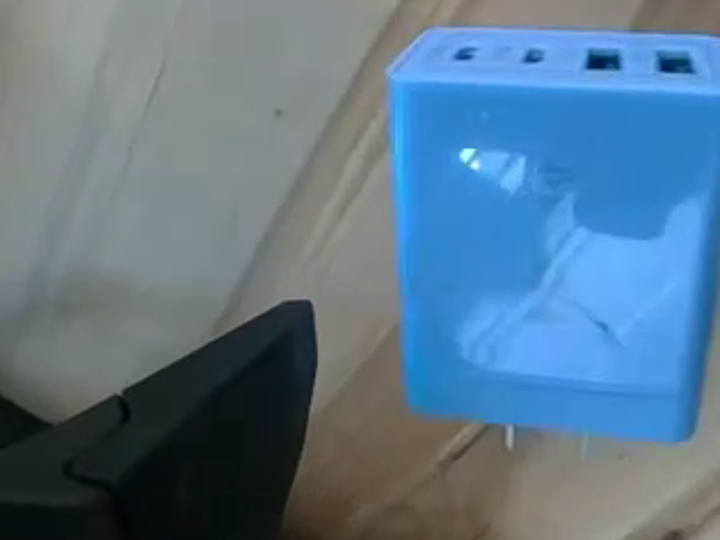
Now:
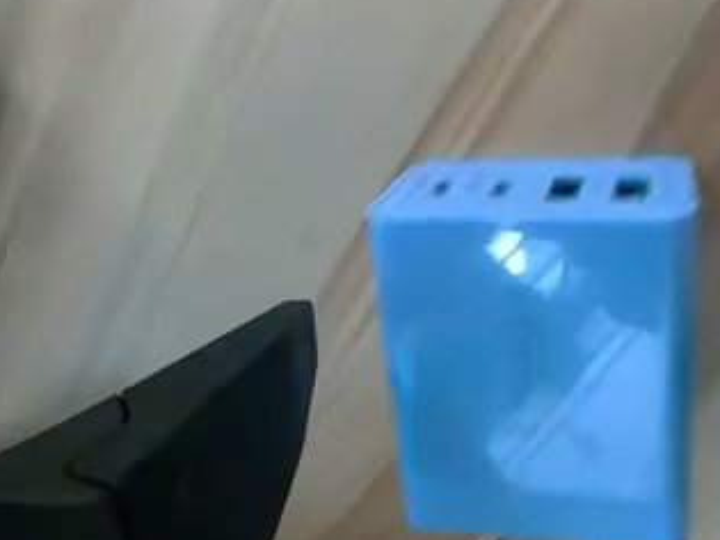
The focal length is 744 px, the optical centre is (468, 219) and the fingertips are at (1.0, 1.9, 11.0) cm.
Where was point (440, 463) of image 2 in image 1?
[444, 344]
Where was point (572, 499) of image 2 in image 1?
[580, 386]
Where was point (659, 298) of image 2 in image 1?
[699, 181]
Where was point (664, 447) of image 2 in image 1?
[685, 335]
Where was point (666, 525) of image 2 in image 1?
[676, 415]
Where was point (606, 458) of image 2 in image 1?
[621, 344]
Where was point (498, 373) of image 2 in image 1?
[514, 253]
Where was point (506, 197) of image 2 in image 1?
[539, 67]
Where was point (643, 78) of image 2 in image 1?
out of view
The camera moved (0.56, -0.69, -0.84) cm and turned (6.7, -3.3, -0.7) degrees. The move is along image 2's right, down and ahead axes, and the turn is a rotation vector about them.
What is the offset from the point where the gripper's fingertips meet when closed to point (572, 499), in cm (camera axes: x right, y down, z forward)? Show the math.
Match in image 1: (580, 386)
Lens distortion: small
With the camera's turn undone = (580, 386) rotated by (-6.7, 3.3, 0.7) degrees = (626, 484)
Parallax in x = 626 − 572 = 54 px
Pixels from centre = 626 − 468 = 158 px
Depth = (focal length × move right − pixels from centre × move ahead) / parallax = (744 × 0.56 − 158 × (-0.84)) / 54 = (416.64 − (-132.72)) / 54 = 549.36 / 54 = 10.2 cm
Right of the camera = (x − centre x) × depth / focal length = (572 − 468) × 10.2 / 744 = 1.4 cm
Down from the camera = (y − centre y) × depth / focal length = (499 − 219) × 10.2 / 744 = 3.8 cm
Offset = (right, down, depth) − fingertips = (1.4, 3.8, 10.2) − (1.0, 1.9, 11.0) = (0.4, 1.9, -0.8) cm
Between the fingers? maybe
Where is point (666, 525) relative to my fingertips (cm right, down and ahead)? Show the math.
Match in image 1: (676, 415)
Lens distortion: small
With the camera's turn undone = (676, 415) rotated by (-6.7, 3.3, 0.7) degrees = (729, 519)
Parallax in x = 729 − 666 = 63 px
Pixels from centre = 729 − 468 = 261 px
Depth = (focal length × move right − pixels from centre × move ahead) / parallax = (744 × 0.56 − 261 × (-0.84)) / 63 = (416.64 − (-219.24)) / 63 = 635.88 / 63 = 10.1 cm
Right of the camera = (x − centre x) × depth / focal length = (666 − 468) × 10.1 / 744 = 2.7 cm
Down from the camera = (y − centre y) × depth / focal length = (525 − 219) × 10.1 / 744 = 4.2 cm
Offset = (right, down, depth) − fingertips = (2.7, 4.2, 10.1) − (1.0, 1.9, 11.0) = (1.7, 2.3, -0.9) cm
Between the fingers? no
